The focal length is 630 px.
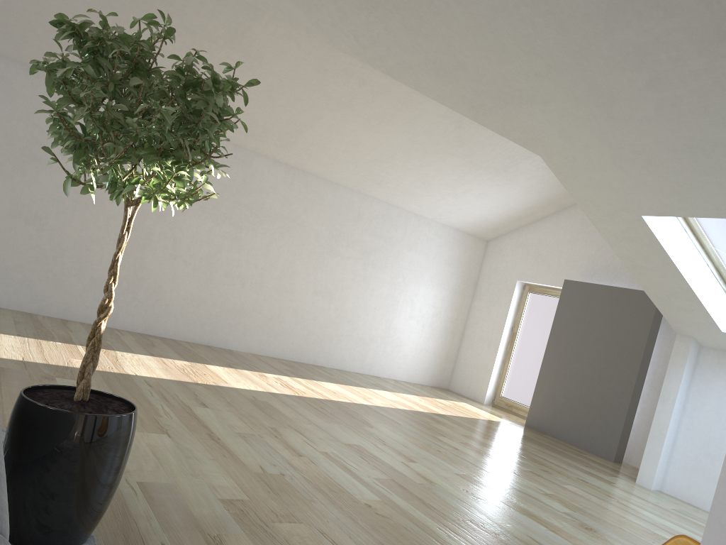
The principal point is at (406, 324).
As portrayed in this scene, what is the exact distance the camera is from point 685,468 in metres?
6.76

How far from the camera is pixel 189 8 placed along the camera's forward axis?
6.20 m

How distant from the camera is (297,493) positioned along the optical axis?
3.70 meters

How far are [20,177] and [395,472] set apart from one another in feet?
19.0

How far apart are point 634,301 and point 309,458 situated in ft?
17.8

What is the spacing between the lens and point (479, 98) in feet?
16.9

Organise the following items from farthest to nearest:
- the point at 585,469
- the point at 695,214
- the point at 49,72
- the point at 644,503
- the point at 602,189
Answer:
the point at 585,469
the point at 644,503
the point at 602,189
the point at 695,214
the point at 49,72

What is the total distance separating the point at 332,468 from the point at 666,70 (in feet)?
11.0

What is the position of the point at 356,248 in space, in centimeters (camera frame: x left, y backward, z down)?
(79, -986, -120)

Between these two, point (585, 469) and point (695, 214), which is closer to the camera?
point (695, 214)

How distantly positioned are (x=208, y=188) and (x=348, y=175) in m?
7.05

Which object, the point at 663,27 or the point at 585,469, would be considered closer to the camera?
the point at 663,27

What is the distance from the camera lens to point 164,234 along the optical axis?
8.25m

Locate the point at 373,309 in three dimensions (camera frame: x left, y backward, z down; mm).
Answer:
(541, -10233, -255)

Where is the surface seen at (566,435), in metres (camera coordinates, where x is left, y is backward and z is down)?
(-2.22, -8.74, 1.54)

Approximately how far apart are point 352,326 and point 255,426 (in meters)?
5.12

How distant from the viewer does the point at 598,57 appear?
4007 millimetres

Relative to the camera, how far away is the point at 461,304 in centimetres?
1125

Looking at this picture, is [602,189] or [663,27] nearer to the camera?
[663,27]

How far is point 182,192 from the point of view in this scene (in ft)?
7.69

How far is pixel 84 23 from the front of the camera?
2046 mm

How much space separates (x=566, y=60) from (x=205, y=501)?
11.6 feet

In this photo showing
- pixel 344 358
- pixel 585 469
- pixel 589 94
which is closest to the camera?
pixel 589 94
